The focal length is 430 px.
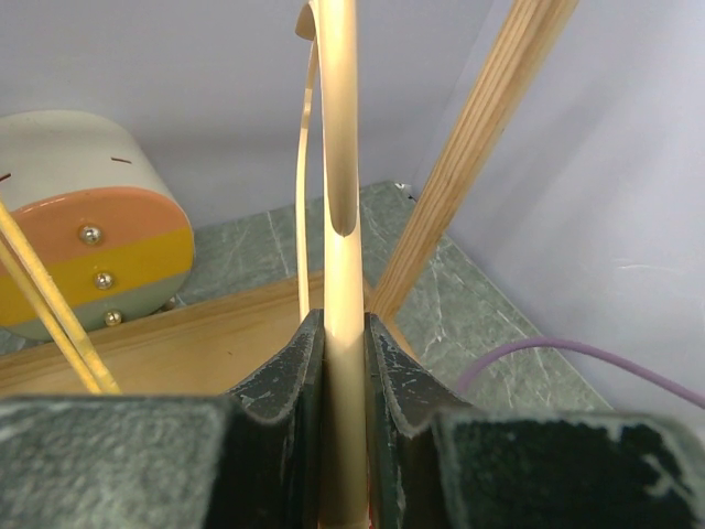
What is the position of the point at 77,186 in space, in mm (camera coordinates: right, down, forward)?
(-277, -82, 432)

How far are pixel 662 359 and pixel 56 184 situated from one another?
880mm

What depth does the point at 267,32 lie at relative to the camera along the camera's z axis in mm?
584

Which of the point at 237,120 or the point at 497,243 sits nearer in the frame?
the point at 237,120

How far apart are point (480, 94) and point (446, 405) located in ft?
1.27

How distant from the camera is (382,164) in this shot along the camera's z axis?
95.0 centimetres

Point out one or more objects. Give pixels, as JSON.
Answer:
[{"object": "hanger", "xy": [339, 165]}]

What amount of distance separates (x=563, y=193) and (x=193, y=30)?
0.63 m

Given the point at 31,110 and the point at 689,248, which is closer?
the point at 31,110

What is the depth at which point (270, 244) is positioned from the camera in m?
0.80

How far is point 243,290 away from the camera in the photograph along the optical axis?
2.343 ft

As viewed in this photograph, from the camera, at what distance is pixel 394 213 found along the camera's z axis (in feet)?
3.10

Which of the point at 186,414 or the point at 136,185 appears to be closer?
the point at 186,414

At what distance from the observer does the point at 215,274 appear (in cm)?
72.0

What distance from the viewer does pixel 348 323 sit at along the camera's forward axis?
4.85 inches

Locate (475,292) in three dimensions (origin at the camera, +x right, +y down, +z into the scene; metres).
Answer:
(0.244, 0.049, 0.848)

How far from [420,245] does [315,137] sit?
34.9 centimetres

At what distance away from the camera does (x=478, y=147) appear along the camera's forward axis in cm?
42.4
